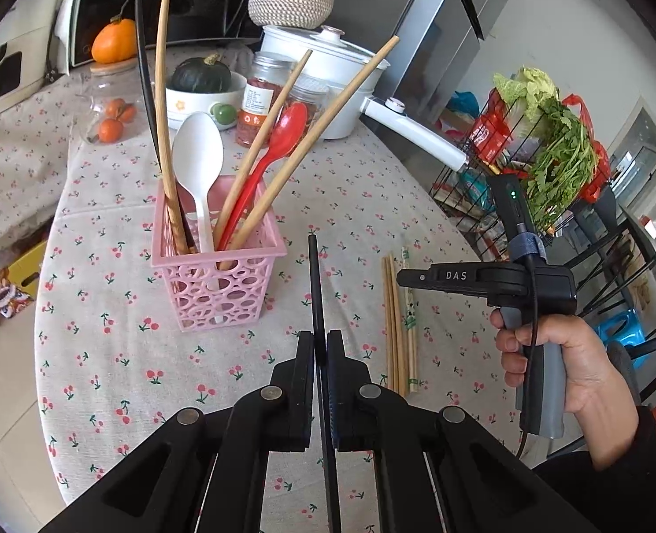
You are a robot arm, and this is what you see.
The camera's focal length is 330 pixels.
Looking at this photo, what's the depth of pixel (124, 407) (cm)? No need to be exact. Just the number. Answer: 14
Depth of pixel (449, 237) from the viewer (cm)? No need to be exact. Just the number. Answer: 41
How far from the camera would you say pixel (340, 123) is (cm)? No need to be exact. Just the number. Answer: 43
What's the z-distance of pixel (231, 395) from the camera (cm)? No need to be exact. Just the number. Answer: 18
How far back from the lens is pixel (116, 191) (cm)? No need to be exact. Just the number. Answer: 24
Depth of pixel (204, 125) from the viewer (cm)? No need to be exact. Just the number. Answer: 14
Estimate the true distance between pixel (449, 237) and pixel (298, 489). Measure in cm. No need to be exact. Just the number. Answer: 41
